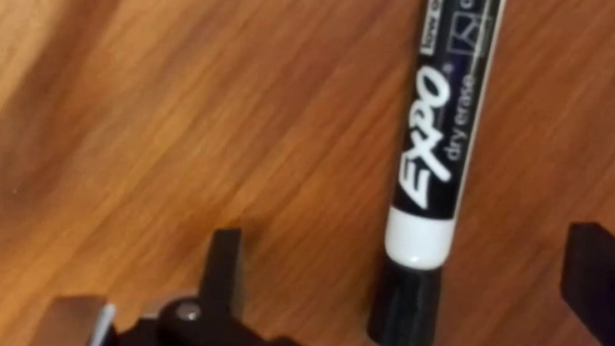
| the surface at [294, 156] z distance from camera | 155 millimeters |
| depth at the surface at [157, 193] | 155 millimeters |
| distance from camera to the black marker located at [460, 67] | 140 millimeters |
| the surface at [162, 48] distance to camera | 146 millimeters |
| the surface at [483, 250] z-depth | 166 millimeters |
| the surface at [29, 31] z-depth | 143 millimeters |
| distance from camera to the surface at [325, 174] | 157 millimeters |
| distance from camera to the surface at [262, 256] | 161 millimeters |
